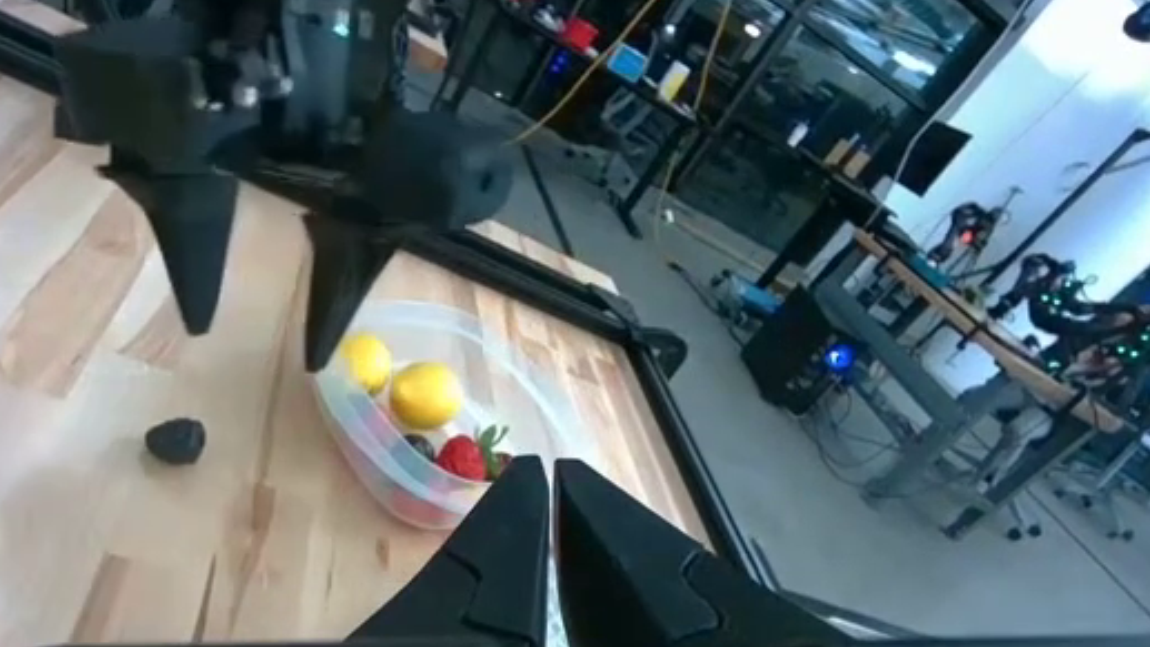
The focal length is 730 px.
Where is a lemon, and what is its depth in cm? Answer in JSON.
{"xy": [428, 396], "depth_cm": 45.7}
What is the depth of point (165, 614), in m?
0.297
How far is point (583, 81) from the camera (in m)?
4.424
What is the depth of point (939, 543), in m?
3.294
